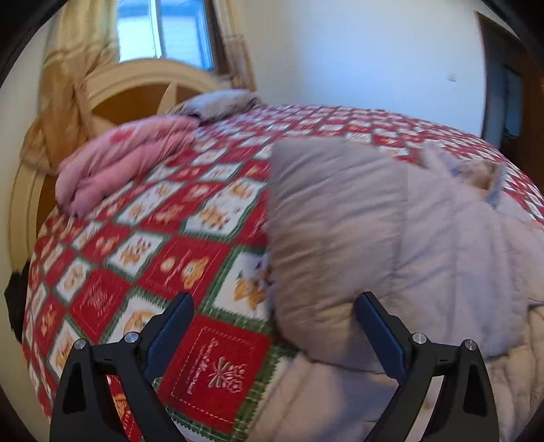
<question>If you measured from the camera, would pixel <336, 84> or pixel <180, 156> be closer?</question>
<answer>Pixel <180, 156>.</answer>
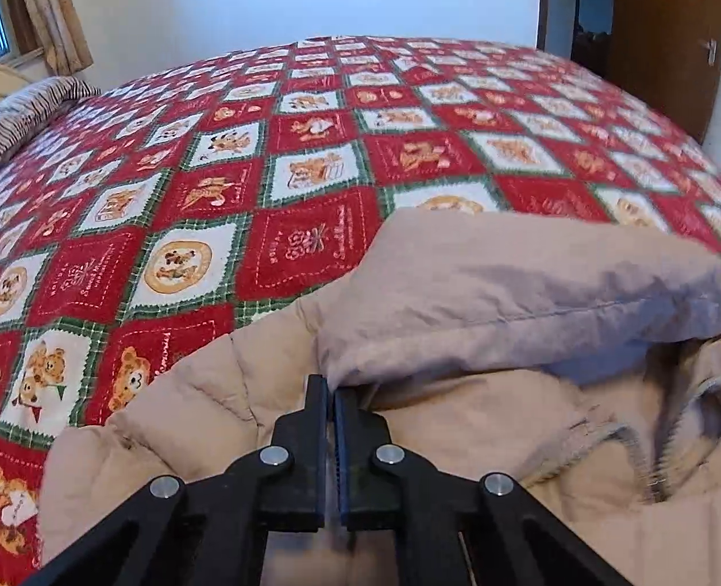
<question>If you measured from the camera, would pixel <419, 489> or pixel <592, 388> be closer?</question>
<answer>Pixel <419, 489>.</answer>
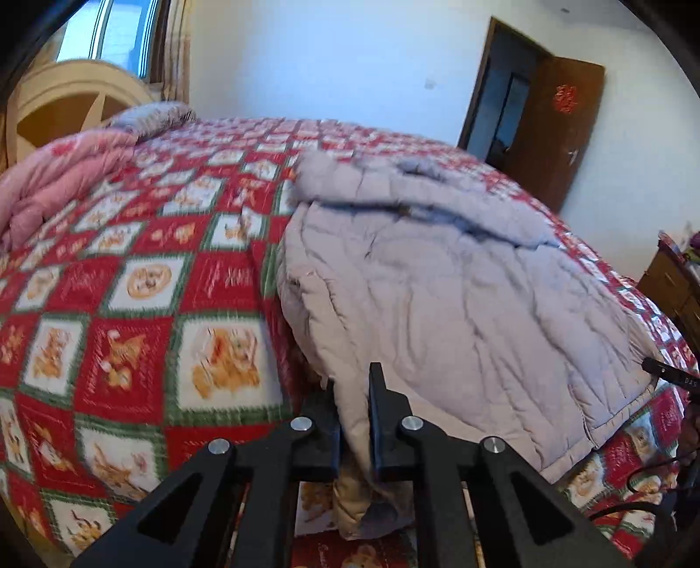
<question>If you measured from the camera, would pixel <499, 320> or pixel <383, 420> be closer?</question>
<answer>Pixel <383, 420>.</answer>
